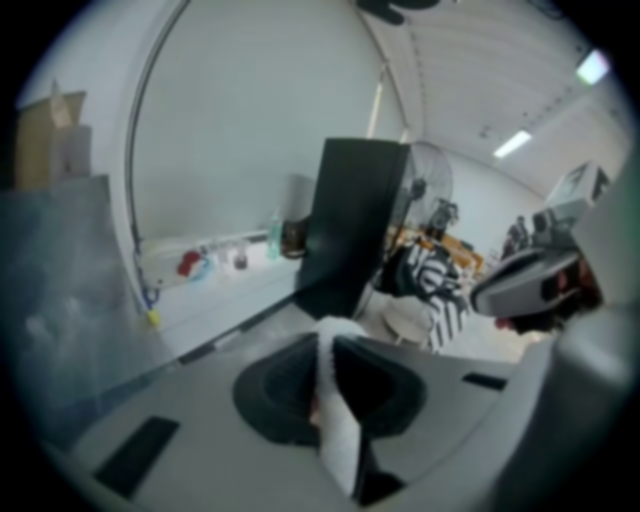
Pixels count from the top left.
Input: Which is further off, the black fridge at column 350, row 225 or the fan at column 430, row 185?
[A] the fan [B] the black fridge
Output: [A] the fan
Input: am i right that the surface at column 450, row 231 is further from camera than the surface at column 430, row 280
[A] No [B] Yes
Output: [B] Yes
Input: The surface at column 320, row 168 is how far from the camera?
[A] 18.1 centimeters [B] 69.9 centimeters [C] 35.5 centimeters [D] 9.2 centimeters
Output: [B] 69.9 centimeters
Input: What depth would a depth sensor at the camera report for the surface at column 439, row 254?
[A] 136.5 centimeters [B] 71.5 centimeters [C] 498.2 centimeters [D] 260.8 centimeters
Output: [B] 71.5 centimeters
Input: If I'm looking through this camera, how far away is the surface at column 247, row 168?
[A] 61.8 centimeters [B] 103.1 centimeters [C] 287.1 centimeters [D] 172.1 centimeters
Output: [A] 61.8 centimeters
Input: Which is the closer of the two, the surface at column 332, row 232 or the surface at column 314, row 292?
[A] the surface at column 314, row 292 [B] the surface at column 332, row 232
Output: [B] the surface at column 332, row 232
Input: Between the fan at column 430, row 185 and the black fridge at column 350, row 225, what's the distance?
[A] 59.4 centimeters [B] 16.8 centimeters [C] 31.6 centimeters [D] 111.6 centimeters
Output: [D] 111.6 centimeters
